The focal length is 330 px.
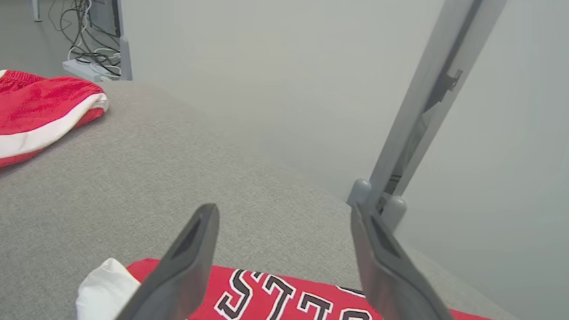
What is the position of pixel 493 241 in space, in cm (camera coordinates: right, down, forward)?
(35.0, 13.7, 54.4)

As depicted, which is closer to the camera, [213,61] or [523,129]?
[523,129]

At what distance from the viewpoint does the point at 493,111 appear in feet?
1.622

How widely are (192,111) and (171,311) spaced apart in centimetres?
49.7

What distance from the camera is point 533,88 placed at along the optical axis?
45.2 centimetres

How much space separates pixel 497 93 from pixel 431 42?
12.4 cm

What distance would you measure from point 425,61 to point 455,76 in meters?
0.051

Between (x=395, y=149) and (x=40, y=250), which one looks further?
(x=395, y=149)

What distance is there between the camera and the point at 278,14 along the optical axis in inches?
27.27

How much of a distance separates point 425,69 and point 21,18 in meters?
2.086

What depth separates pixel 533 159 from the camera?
474 mm

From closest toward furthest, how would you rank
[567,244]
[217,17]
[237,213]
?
[237,213], [567,244], [217,17]

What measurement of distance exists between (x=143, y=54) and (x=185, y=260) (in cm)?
117.5

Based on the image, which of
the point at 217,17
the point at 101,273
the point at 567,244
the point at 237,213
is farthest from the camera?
the point at 217,17

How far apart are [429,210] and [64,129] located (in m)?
0.591

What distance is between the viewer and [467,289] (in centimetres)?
33.2

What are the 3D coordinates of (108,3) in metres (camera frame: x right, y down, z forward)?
(-0.730, -0.647, 1.390)

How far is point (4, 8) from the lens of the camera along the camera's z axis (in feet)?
5.923

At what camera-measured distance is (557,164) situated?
1.494 feet

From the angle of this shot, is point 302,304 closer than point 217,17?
Yes

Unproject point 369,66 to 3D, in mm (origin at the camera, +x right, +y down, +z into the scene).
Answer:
(148, -164, 595)

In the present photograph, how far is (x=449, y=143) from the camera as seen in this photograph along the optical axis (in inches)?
21.72

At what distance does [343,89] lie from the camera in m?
0.645
